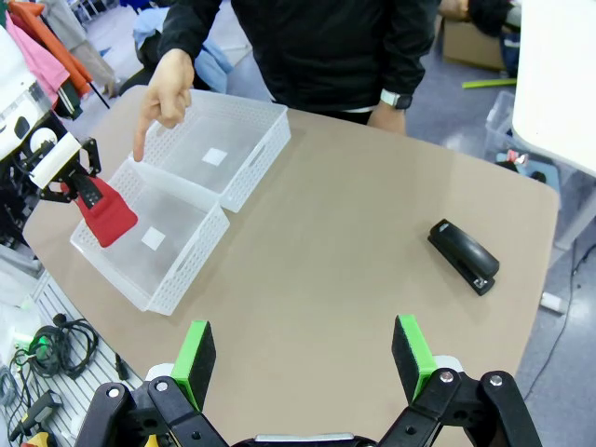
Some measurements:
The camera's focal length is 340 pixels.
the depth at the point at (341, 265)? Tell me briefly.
Close to 0.504 m.
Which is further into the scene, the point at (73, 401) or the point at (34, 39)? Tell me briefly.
The point at (34, 39) is farther.
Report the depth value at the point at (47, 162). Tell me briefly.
Roughly 0.330 m.
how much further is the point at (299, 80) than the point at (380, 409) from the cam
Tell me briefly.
Around 0.301 m deeper.
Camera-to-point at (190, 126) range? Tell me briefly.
About 0.747 m.
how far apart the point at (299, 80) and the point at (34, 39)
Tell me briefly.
approx 1.786 m
